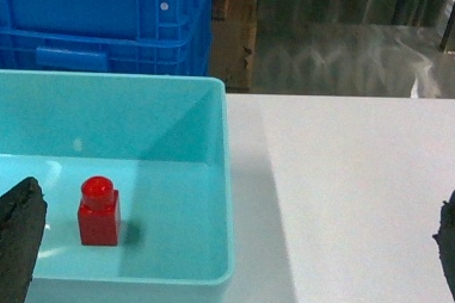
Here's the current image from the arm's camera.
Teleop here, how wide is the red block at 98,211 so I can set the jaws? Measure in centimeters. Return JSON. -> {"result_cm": 3.2}
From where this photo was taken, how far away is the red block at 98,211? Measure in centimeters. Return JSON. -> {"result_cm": 38.6}
